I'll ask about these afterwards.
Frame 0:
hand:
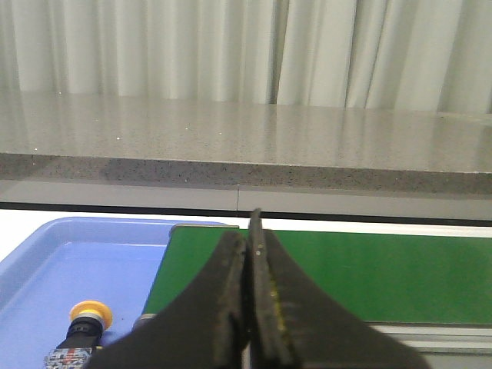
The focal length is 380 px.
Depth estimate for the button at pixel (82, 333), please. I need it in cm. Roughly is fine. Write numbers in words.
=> thirty-three centimetres
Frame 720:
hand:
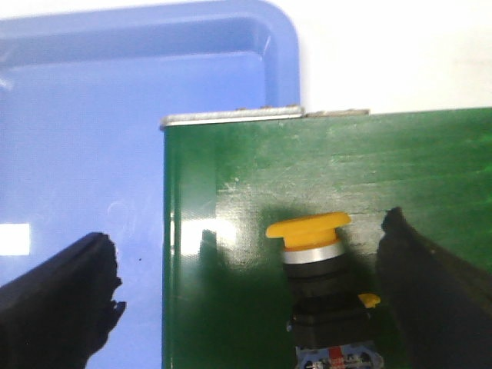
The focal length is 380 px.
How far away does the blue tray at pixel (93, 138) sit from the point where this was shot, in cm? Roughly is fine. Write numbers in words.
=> twenty-nine centimetres
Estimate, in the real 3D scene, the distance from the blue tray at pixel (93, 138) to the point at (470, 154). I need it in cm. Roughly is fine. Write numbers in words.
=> twenty-five centimetres
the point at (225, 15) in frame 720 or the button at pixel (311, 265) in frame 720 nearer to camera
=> the button at pixel (311, 265) in frame 720
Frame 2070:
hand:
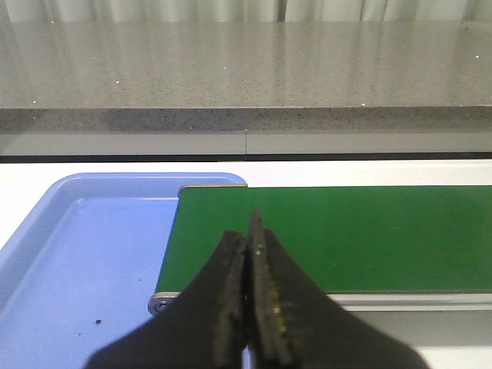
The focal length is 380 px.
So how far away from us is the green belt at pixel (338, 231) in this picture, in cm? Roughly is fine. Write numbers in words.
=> thirty-seven centimetres
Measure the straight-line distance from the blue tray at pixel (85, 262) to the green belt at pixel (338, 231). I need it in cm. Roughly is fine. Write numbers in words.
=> twenty-eight centimetres
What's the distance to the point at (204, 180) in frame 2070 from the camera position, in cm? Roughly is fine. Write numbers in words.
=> fifty-two centimetres
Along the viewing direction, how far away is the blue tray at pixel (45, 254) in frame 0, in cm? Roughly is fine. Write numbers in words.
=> forty-eight centimetres
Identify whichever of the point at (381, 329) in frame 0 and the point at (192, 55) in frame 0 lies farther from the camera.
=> the point at (192, 55) in frame 0
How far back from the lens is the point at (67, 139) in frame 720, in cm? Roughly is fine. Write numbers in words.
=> twenty-nine centimetres
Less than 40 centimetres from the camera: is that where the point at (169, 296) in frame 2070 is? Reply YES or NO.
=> YES
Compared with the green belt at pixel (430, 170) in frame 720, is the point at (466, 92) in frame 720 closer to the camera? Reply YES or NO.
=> NO
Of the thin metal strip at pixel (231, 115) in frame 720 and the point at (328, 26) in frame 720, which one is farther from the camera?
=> the point at (328, 26) in frame 720
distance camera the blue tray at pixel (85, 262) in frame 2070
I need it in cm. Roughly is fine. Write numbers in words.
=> forty-three centimetres
